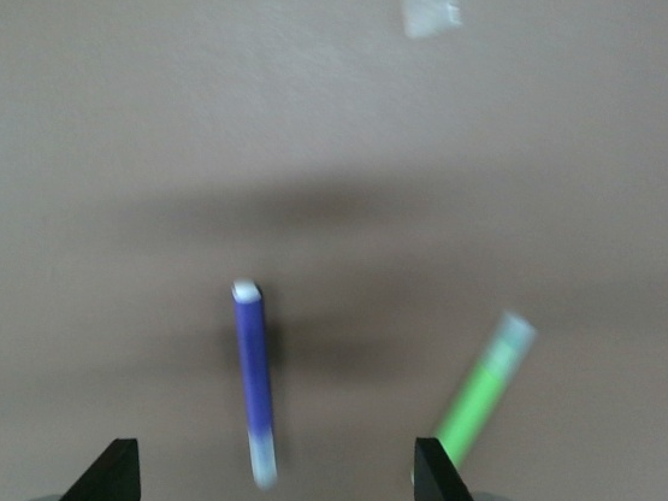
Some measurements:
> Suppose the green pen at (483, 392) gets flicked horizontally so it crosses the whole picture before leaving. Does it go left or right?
Left.
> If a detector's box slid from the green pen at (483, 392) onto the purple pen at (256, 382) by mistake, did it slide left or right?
Left.
